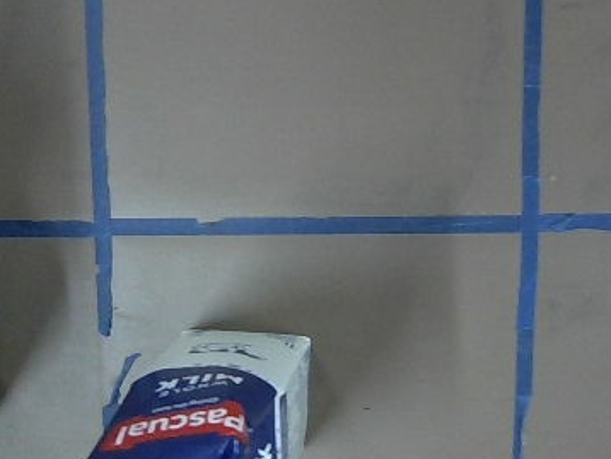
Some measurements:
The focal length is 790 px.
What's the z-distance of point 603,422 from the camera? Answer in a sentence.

It's 450 mm away.

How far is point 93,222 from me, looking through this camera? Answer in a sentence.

It's roughly 465 mm from the lens.

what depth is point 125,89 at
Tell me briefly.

453 mm.

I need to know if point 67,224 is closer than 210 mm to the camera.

no

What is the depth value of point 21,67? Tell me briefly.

457 mm or so.

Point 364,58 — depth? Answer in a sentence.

It's 438 mm away.

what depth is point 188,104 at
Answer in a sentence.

The camera is 451 mm from point 188,104.

